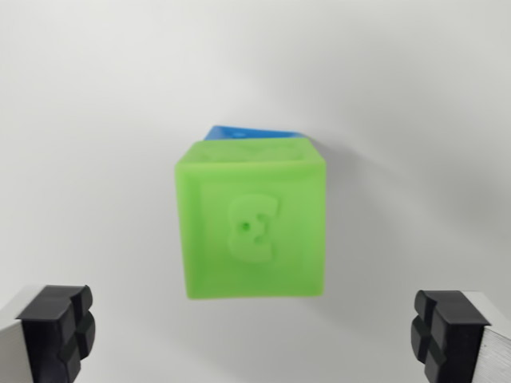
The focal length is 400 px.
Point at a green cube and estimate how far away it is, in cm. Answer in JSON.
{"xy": [251, 195], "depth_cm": 14.7}
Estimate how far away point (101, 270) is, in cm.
26.7
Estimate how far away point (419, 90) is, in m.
0.235
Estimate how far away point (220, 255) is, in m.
0.153
